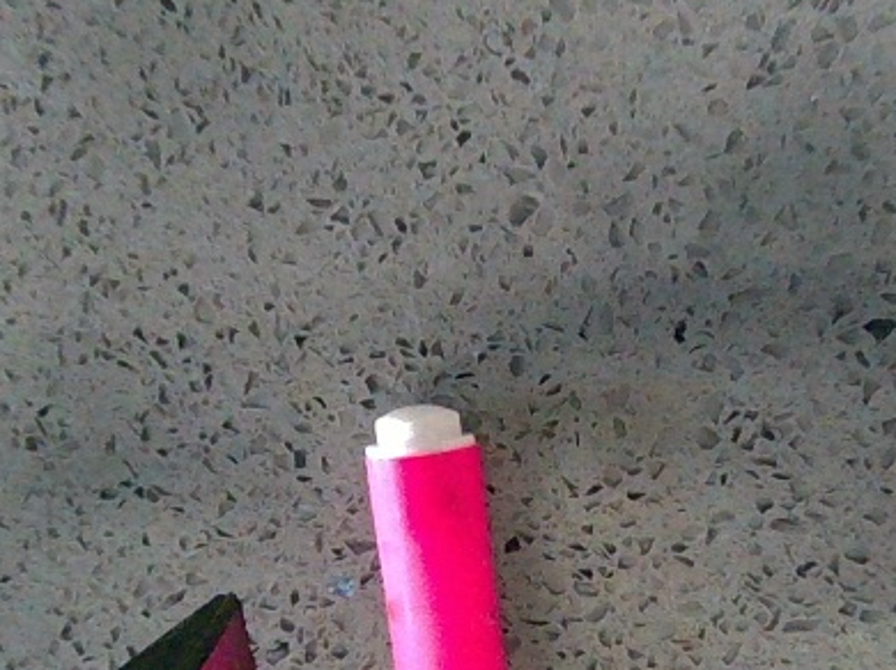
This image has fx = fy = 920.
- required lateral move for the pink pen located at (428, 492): left
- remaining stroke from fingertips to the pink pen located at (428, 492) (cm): 2
